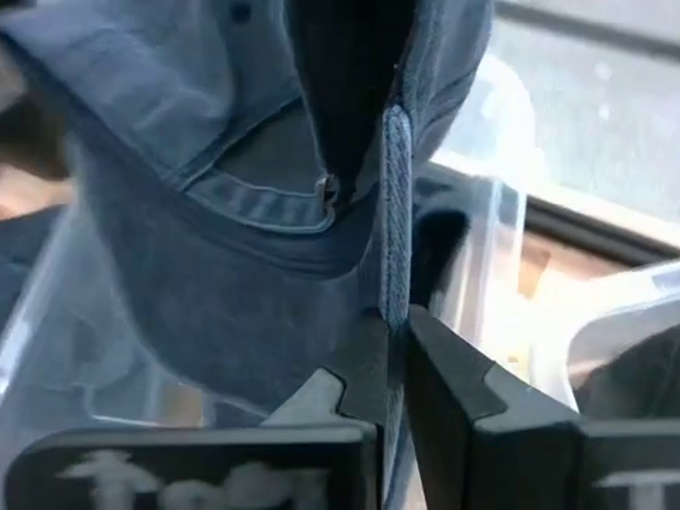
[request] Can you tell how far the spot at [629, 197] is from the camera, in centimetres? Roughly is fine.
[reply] 33 centimetres
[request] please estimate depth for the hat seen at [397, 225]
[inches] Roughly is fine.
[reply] 4 inches
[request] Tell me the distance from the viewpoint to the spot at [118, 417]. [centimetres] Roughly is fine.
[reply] 31 centimetres
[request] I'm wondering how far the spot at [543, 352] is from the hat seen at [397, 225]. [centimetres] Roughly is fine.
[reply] 10 centimetres
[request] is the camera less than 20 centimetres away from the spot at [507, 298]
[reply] nope
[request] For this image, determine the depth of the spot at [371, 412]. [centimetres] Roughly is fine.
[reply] 6 centimetres
